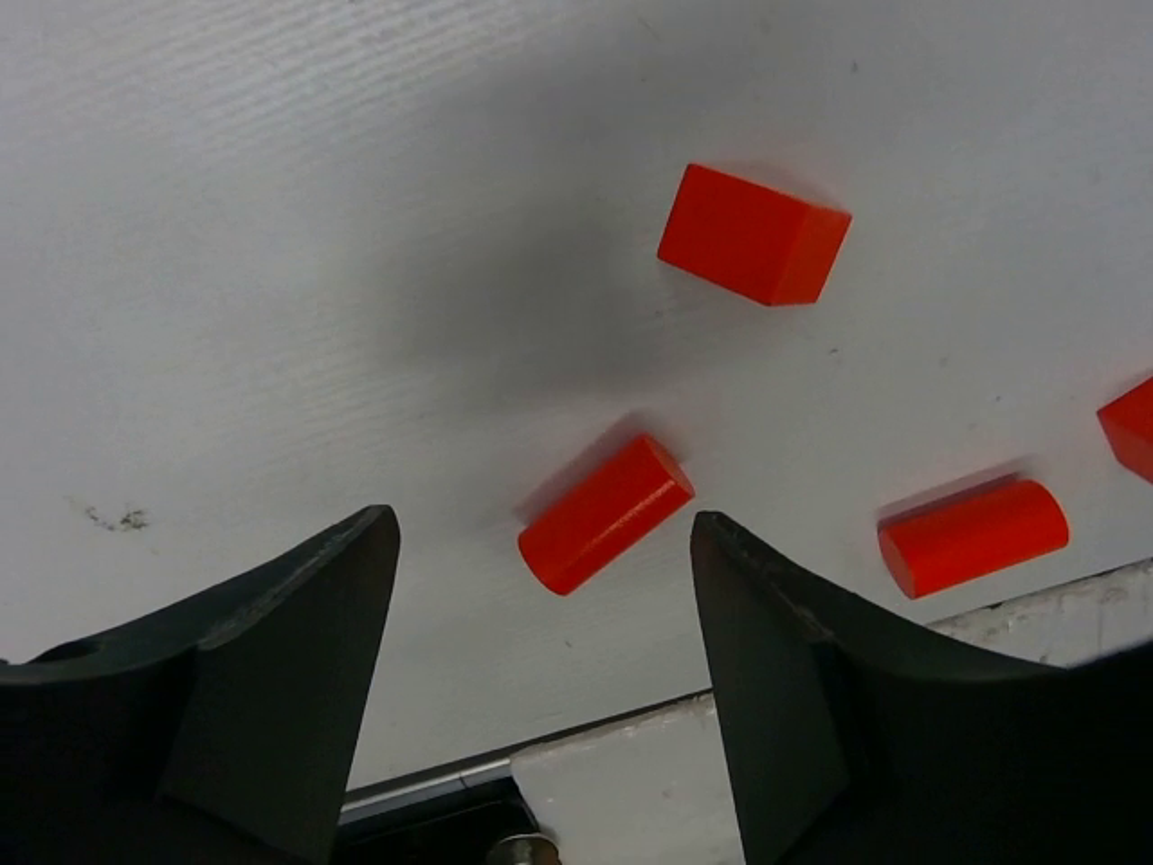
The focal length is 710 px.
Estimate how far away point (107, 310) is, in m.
0.179
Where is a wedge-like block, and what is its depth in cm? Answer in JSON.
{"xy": [753, 235], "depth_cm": 17.0}
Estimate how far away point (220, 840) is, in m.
0.078
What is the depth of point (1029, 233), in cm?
19.2
